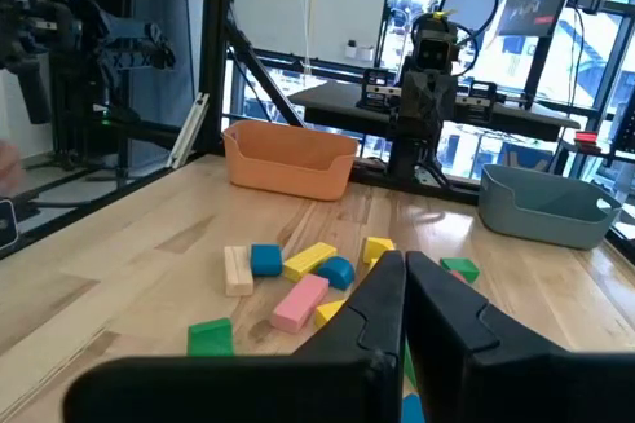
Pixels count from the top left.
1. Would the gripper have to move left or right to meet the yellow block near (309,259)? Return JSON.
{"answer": "left"}
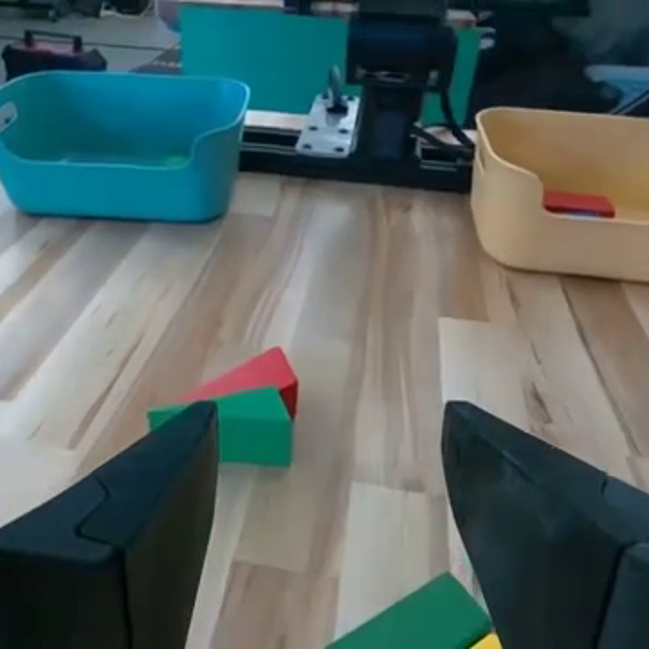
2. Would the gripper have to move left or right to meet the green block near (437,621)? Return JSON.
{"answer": "right"}
